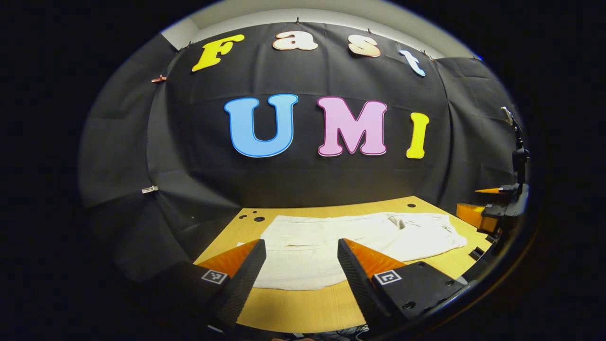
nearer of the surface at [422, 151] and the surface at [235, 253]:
the surface at [235, 253]
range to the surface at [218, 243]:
48 cm
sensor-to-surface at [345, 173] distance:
71 cm
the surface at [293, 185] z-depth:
75 cm
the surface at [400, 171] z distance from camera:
71 cm
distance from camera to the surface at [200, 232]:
68 cm
